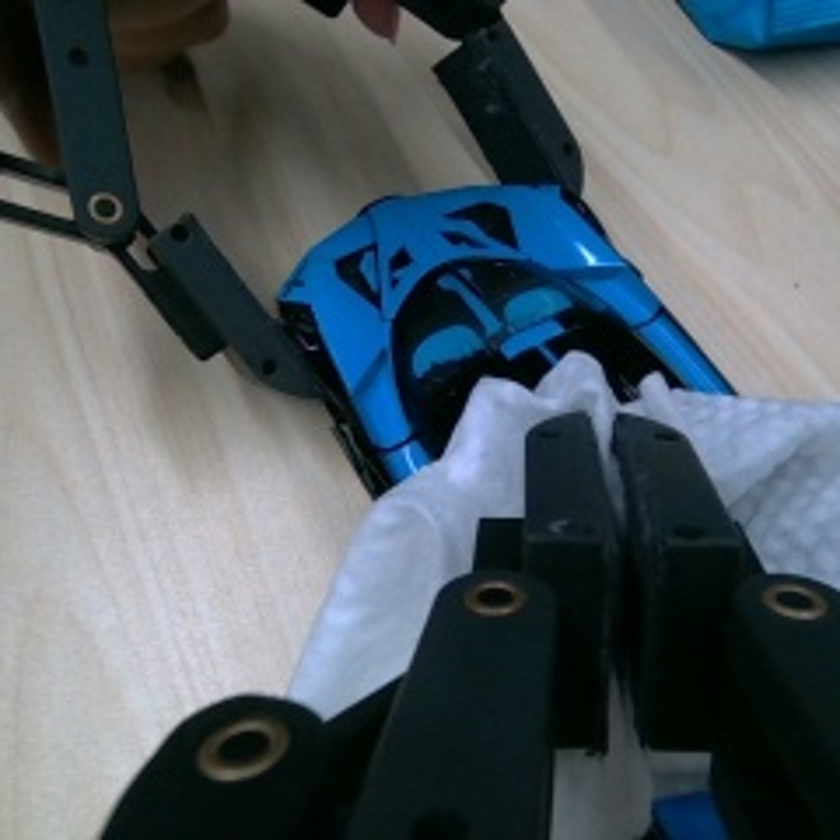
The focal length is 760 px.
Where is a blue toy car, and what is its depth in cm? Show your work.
Pixel: (470, 281)
Endpoints: (309, 366), (635, 272)
Size in the image = √((635 − 309)² + (366 − 272)²) = 339 px
True size ≈ 6.8 cm
Distance = focal length × true size / size in the image = 760 × 6.8 / 339 = 15.2 cm
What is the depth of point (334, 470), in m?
0.153
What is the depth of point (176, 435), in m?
0.156
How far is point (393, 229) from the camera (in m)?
0.161
